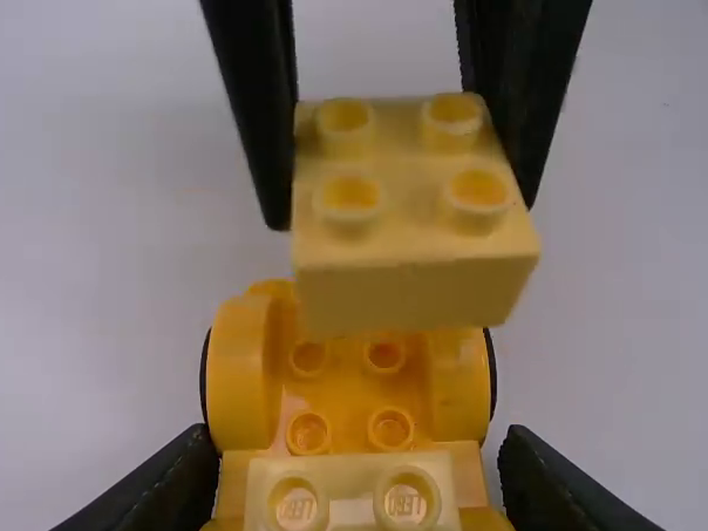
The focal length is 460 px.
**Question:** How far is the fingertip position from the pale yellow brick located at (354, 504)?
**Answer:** 24 millimeters

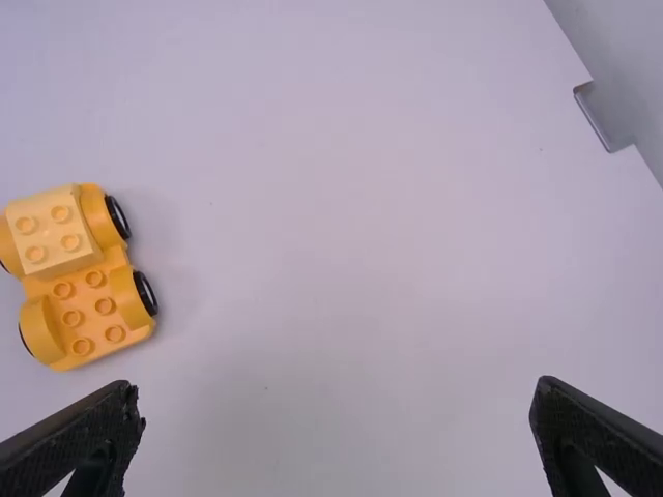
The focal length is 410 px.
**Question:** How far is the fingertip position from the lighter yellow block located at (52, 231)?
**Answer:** 180 millimeters

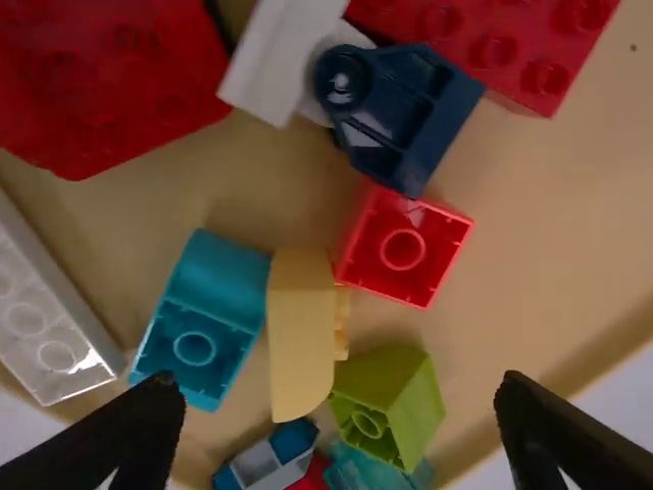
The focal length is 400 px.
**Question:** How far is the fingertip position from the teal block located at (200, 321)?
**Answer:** 58 millimeters

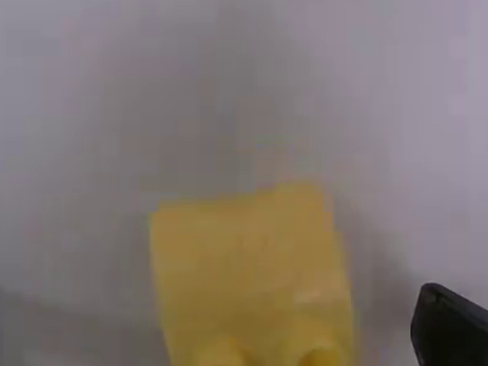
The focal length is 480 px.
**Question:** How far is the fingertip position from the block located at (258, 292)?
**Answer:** 26 millimeters

